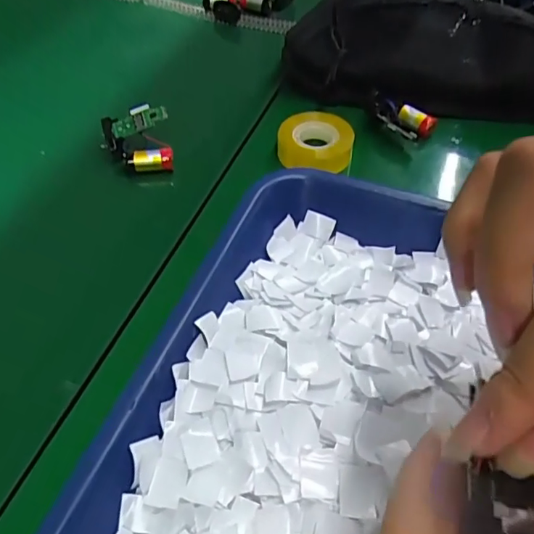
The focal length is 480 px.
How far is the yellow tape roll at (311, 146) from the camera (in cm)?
37.5
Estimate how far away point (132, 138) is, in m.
0.359
